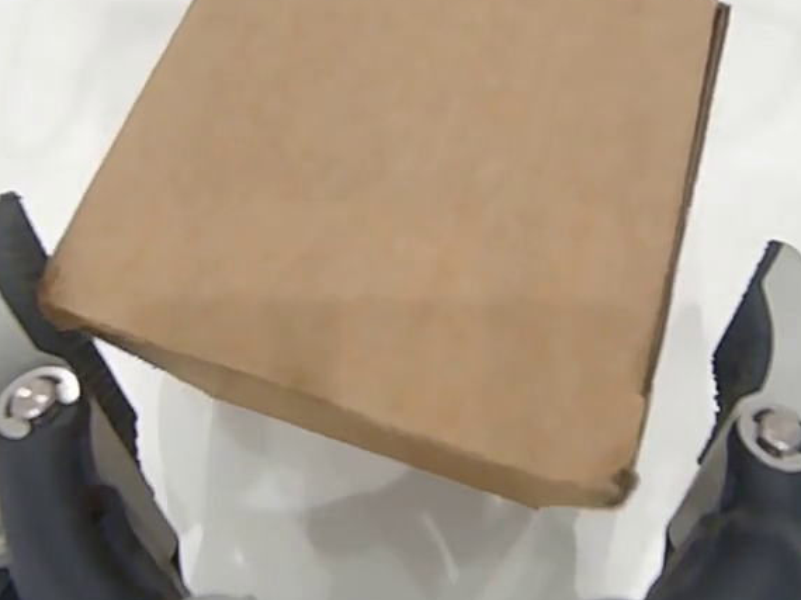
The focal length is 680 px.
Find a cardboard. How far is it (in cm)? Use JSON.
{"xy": [387, 201], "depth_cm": 9.4}
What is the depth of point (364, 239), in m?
0.092
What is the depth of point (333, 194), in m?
0.094
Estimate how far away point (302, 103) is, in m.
0.099
